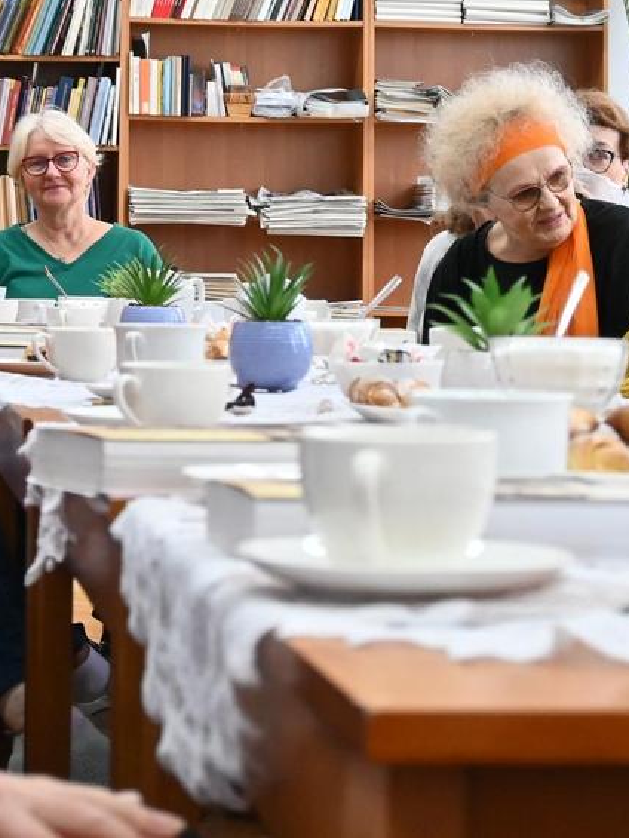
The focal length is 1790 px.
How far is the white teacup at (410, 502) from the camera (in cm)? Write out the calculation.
Endpoints: (302, 488), (495, 488)
Real size ~ 9.0 cm
Apparent size = 495 - 302 = 193 px
Distance = focal length * real size / apparent size = 1790 * 9.0 / 193 = 83.5 cm
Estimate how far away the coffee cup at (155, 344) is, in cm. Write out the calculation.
Endpoints: (116, 344), (206, 344)
Real size ~ 9.0 cm
Apparent size = 206 - 116 = 90 px
Distance = focal length * real size / apparent size = 1790 * 9.0 / 90 = 179.0 cm
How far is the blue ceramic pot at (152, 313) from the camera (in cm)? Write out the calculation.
Endpoints: (120, 313), (184, 314)
Real size ~ 8.9 cm
Apparent size = sqrt((184 - 120)**2 + (314 - 313)**2) = 64 px
Distance = focal length * real size / apparent size = 1790 * 8.9 / 64 = 248.9 cm
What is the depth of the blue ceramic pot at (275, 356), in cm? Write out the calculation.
Endpoints: (229, 355), (313, 355)
Real size ~ 9.2 cm
Apparent size = 313 - 229 = 84 px
Distance = focal length * real size / apparent size = 1790 * 9.2 / 84 = 196.0 cm
